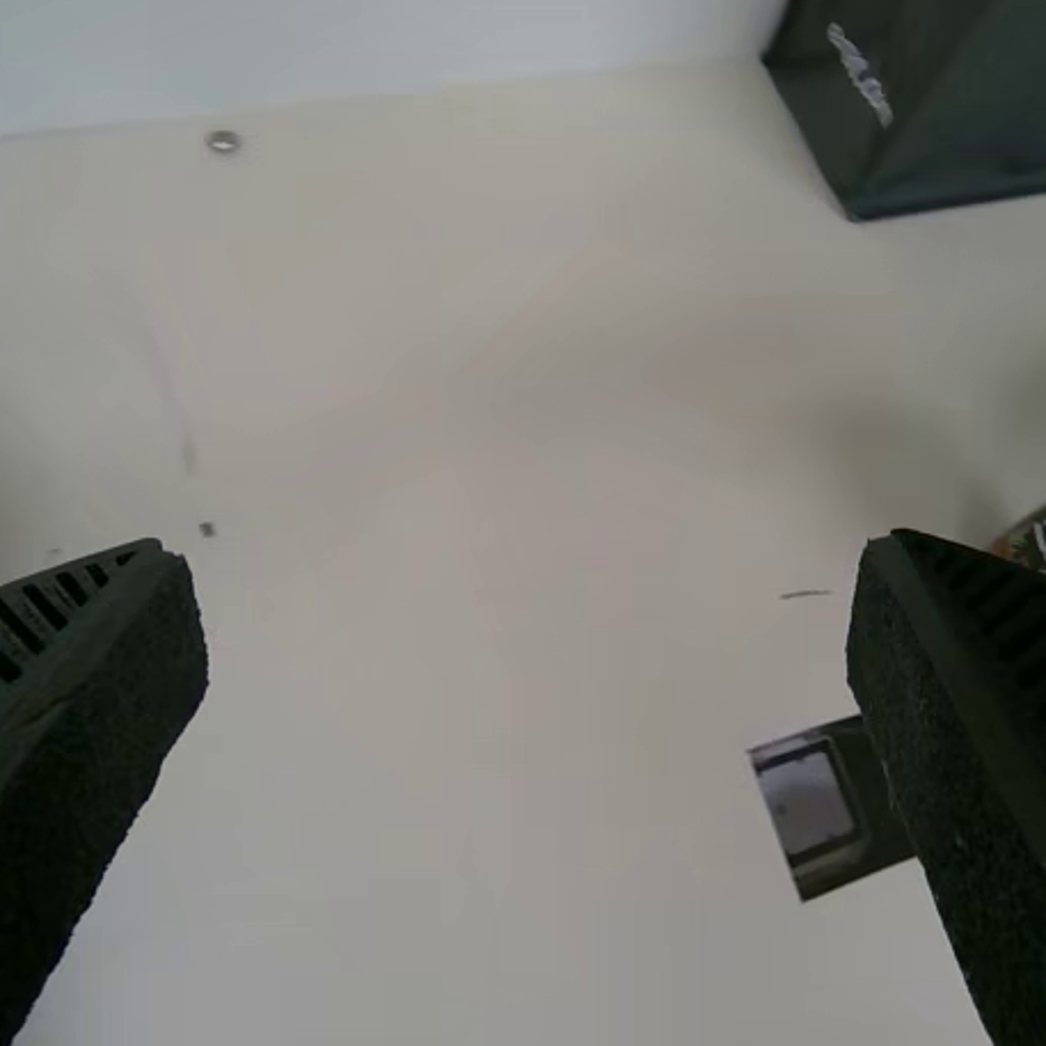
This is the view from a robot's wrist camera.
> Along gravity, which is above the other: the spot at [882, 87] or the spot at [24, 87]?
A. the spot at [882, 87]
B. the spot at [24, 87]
A. the spot at [882, 87]
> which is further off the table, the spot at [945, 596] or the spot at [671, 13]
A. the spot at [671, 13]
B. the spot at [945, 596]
B. the spot at [945, 596]
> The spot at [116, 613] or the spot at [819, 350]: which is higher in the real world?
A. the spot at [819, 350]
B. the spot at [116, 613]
B. the spot at [116, 613]
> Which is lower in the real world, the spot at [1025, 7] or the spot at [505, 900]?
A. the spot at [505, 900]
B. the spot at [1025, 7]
A. the spot at [505, 900]
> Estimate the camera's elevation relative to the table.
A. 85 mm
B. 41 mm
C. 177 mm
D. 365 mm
D. 365 mm
